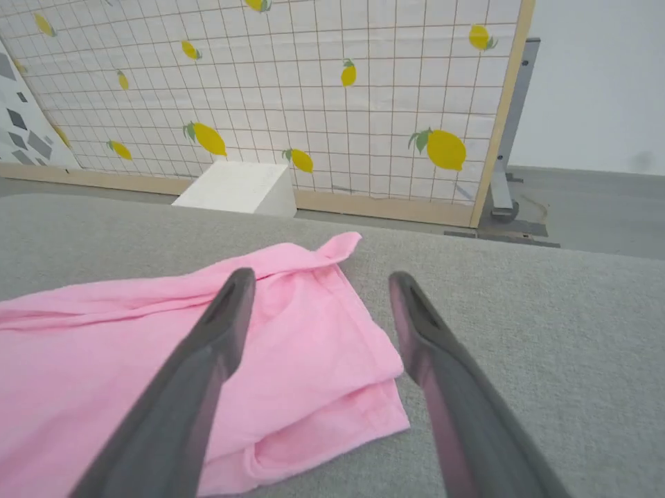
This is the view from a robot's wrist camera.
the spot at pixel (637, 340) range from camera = 8.8 inches
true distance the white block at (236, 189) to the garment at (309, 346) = 26.6 inches
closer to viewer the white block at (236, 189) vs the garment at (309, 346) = The garment
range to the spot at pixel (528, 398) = 7.8 inches
